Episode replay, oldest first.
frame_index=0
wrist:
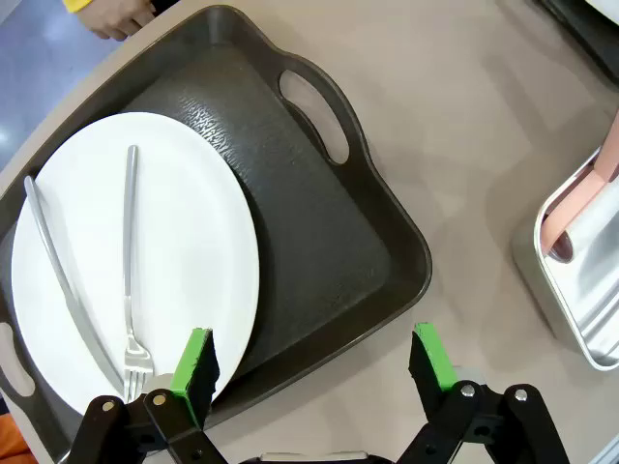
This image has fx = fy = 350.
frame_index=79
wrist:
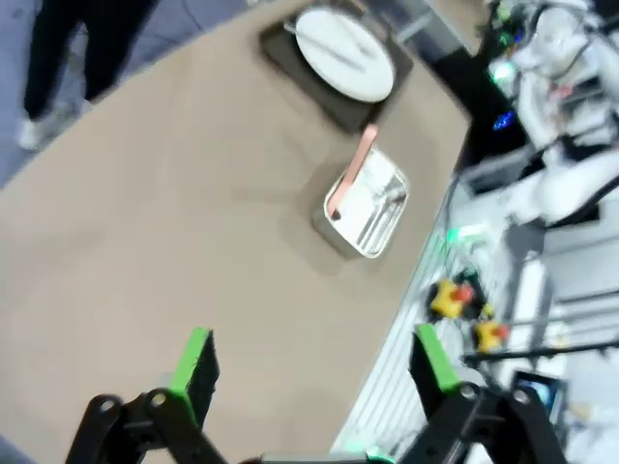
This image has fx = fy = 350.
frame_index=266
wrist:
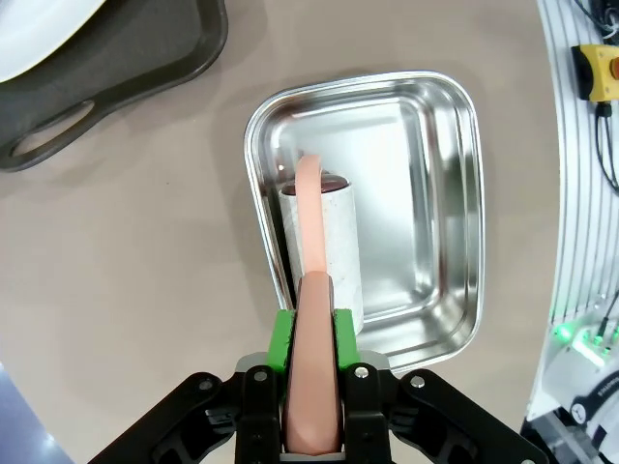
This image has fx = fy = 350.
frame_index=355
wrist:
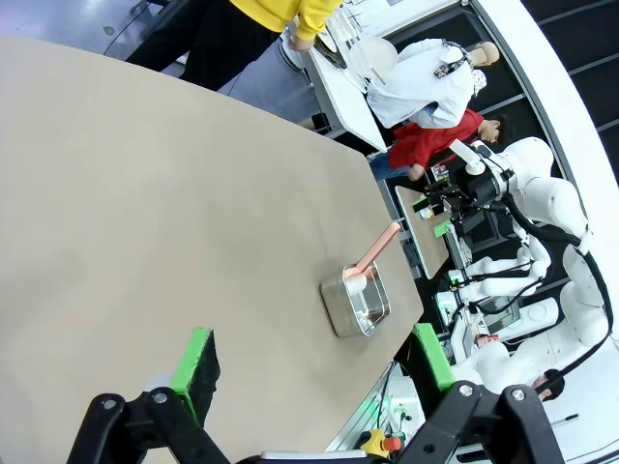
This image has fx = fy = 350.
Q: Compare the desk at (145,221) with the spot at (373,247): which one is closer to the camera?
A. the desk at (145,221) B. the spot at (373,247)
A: A
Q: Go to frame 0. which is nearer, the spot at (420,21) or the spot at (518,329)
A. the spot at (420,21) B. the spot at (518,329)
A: B
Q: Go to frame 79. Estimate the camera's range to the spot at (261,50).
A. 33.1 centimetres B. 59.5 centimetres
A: B
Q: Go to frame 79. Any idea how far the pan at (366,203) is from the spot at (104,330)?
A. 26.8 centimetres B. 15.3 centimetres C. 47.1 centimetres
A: C
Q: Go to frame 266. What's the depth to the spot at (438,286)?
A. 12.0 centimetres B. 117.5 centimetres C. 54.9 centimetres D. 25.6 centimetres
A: D
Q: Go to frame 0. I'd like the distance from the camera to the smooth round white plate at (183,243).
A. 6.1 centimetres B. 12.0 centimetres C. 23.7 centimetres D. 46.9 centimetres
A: C
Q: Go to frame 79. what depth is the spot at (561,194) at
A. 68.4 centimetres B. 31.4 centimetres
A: A
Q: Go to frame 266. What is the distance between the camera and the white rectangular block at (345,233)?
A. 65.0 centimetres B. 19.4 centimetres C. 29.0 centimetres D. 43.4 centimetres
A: B
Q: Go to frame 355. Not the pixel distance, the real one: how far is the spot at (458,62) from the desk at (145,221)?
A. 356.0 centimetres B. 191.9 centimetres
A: B
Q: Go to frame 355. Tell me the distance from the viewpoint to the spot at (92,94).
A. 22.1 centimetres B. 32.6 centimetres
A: B
